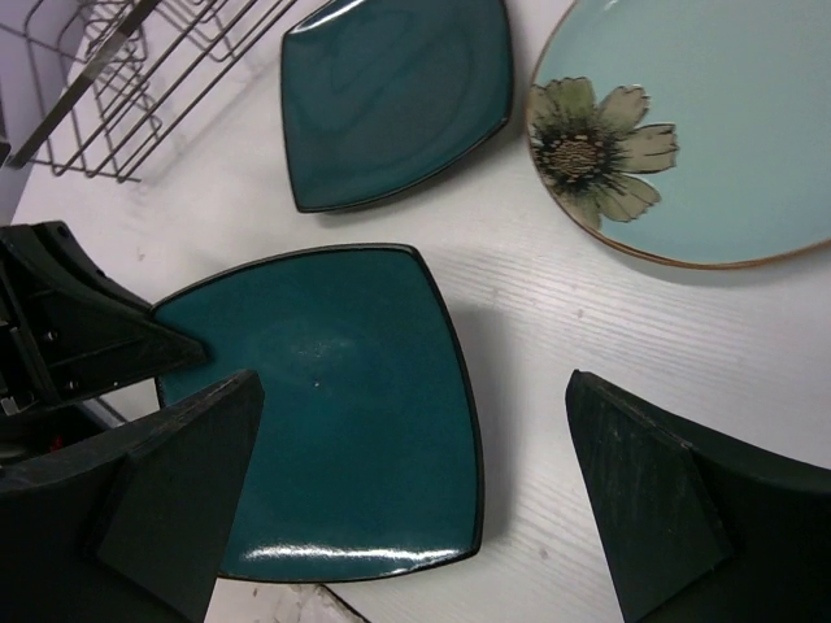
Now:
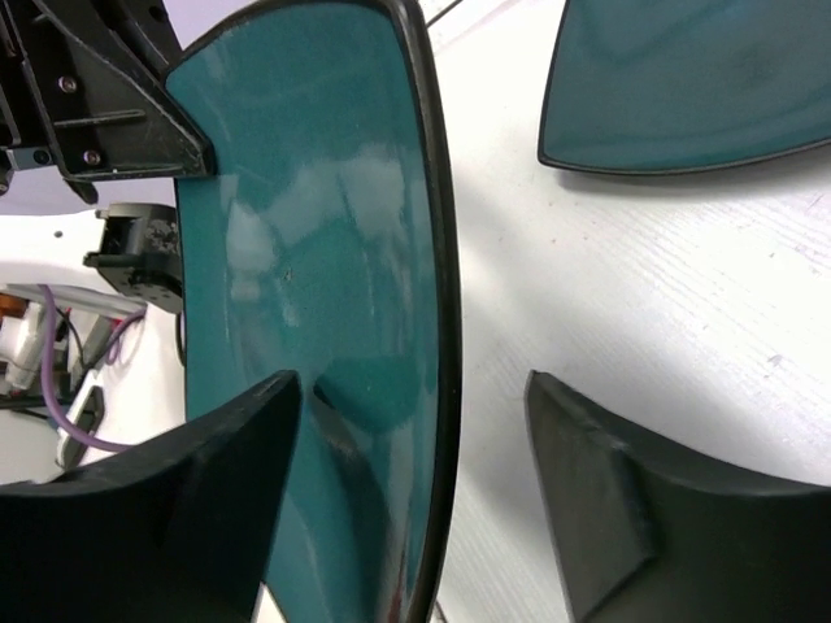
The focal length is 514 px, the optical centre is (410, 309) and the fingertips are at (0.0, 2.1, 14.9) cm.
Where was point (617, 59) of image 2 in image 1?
[335, 131]
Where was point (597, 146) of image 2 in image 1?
[337, 189]
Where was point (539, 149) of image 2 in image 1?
[296, 203]
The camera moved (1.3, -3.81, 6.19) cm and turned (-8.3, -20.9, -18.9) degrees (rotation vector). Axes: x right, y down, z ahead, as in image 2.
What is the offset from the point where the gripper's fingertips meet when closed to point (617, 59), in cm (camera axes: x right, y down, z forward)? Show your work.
Match in image 1: (335, 131)
Lens distortion: small, but the shift is too small to rely on once the turn is undone
Estimated depth ~ 28.2 cm
Right of the camera ~ 11.5 cm
Down from the camera ~ -13.9 cm
Offset = (right, down, depth) - fingertips = (11.5, -13.9, 28.2) - (0.0, 2.1, 14.9) = (11.5, -16.0, 13.3) cm
Would the fingertips close on that exact spot? no
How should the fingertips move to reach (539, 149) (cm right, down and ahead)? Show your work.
Match in image 1: (296, 203)
Lens distortion: small
Corrected for the turn = (296, 203) rotated by (8.3, 20.9, 18.9) degrees = (537, 122)
Shift in y = 122 - 149 = -27 px
Pixels from centre = 122 - 309 = -187 px
Depth = (focal length * move down - pixels from centre * move ahead) / shift = (514 * (-3.81) - (-187) * 6.19) / (-27) = (-1958.34 - (-1157.53)) / (-27) = -800.81 / (-27) = 29.7 cm
Right of the camera = (x - centre x) * depth / focal length = (539 - 410) * 29.7 / 514 = 7.5 cm
Down from the camera = (y - centre y) * depth / focal length = (149 - 309) * 29.7 / 514 = -9.2 cm
Offset = (right, down, depth) - fingertips = (7.5, -9.2, 29.7) - (0.0, 2.1, 14.9) = (7.5, -11.3, 14.8) cm
Would the fingertips close on that exact spot? no
